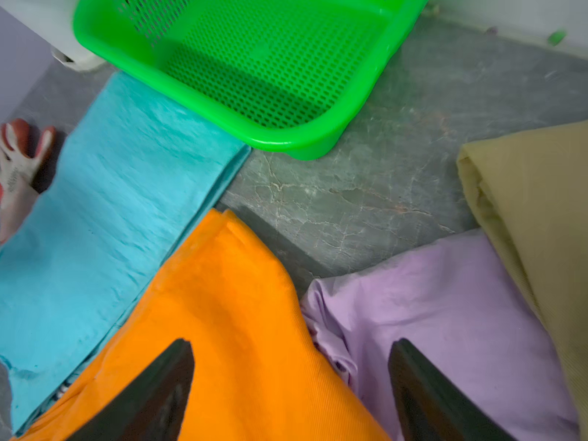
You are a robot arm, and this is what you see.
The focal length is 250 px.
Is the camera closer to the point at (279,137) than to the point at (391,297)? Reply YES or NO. YES.
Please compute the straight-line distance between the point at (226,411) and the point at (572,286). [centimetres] 26.0
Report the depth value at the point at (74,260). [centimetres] 28.7
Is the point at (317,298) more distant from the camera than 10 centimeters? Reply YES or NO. YES.
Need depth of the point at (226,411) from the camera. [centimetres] 19.4
